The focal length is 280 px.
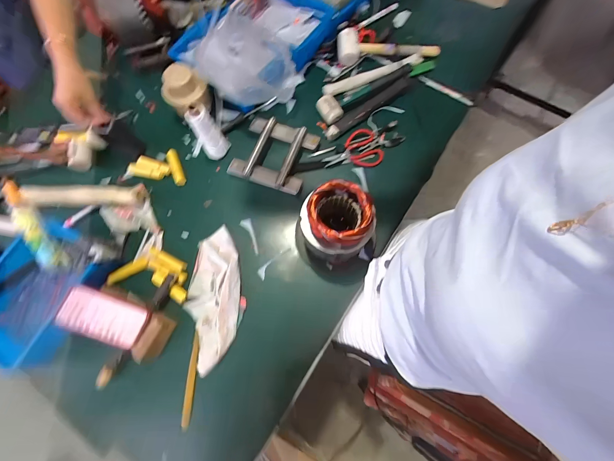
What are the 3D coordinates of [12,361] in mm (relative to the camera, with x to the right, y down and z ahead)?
(-580, 258, 548)

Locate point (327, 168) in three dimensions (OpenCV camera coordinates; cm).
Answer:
(5.5, -16.4, 74.0)

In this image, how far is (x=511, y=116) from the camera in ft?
5.229

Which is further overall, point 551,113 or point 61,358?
point 551,113

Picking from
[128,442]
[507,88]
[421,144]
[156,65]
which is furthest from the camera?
[507,88]

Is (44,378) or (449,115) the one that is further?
(449,115)

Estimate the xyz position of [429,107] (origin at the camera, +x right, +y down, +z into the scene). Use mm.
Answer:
(348, -349, 794)

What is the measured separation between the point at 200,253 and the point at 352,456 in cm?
102.2

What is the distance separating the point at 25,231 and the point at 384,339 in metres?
0.771

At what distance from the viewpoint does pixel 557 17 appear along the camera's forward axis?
125.2 centimetres

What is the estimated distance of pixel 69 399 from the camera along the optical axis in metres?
0.554

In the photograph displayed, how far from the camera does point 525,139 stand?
162.7cm

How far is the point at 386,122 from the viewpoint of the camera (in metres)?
0.772

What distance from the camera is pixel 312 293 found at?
30.72 inches

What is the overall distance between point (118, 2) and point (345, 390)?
147.5 cm

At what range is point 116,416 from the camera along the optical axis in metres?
0.566

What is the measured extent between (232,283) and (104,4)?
809 millimetres

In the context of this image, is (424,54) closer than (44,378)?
No

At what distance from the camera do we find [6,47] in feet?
3.423

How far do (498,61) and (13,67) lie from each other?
6.570ft

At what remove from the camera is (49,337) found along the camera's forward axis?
0.586 metres

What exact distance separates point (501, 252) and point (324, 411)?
3.667ft

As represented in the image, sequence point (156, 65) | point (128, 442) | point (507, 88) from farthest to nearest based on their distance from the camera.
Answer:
point (507, 88) → point (156, 65) → point (128, 442)
